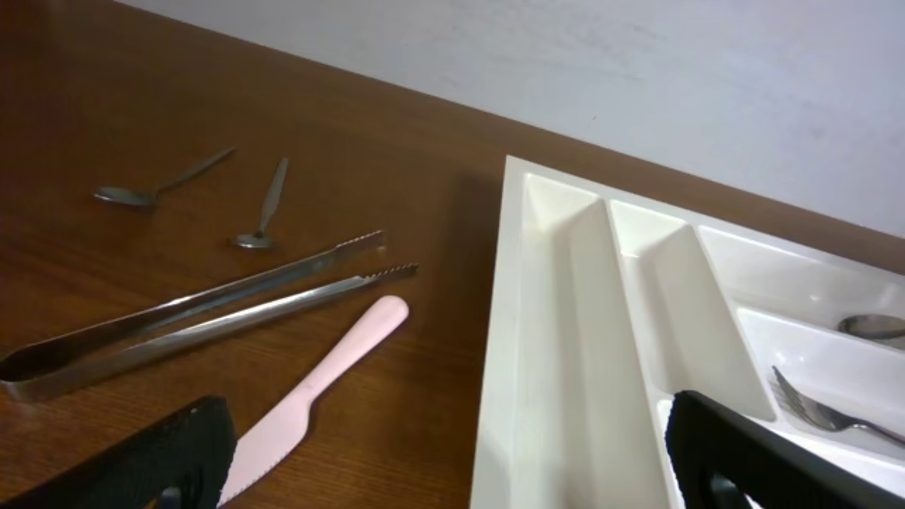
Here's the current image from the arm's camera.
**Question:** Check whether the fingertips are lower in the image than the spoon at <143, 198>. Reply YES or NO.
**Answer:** YES

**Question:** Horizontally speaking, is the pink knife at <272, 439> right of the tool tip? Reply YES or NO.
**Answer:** NO

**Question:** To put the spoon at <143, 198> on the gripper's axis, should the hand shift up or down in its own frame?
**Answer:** down

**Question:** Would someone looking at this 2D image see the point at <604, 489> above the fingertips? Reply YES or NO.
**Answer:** NO

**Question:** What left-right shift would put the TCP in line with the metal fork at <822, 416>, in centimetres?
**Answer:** right: 26.9 centimetres

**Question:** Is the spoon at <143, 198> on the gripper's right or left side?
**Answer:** left

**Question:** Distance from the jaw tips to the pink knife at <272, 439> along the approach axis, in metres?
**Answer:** roughly 0.090 metres

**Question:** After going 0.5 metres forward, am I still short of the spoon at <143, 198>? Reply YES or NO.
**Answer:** NO

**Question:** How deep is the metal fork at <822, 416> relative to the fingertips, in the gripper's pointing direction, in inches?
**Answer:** roughly 6.9 inches

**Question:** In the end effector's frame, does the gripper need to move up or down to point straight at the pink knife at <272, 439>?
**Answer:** down

